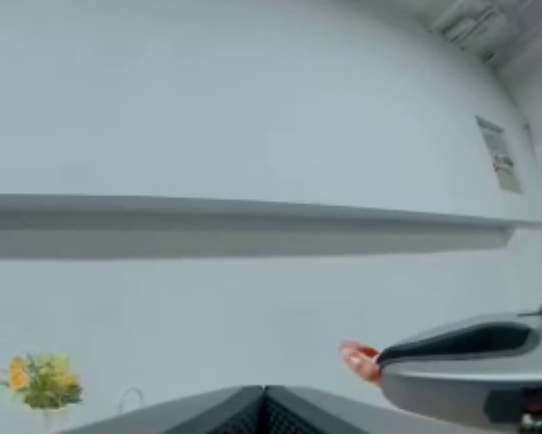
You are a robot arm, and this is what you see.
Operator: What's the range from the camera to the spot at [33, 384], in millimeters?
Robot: It's 449 mm away.
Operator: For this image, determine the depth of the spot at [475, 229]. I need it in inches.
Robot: 60.8 in from the camera.
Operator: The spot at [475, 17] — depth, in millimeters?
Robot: Close to 1676 mm.
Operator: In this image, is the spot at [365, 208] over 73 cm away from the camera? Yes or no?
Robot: yes
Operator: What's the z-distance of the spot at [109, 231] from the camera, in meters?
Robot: Depth: 0.830 m.
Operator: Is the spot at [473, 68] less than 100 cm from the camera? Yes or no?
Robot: no
